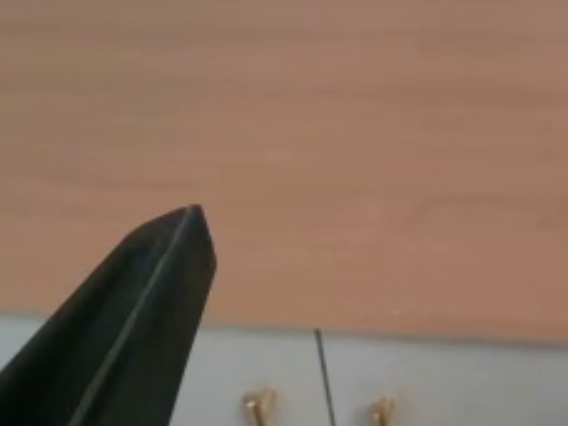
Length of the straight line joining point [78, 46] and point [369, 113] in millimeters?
296
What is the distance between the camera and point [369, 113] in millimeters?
630
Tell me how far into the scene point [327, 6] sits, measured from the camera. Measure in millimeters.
810
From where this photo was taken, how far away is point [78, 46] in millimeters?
784
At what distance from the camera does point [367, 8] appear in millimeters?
797
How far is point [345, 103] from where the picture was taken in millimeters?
646
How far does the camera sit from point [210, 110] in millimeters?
659
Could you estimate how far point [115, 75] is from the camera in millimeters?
724
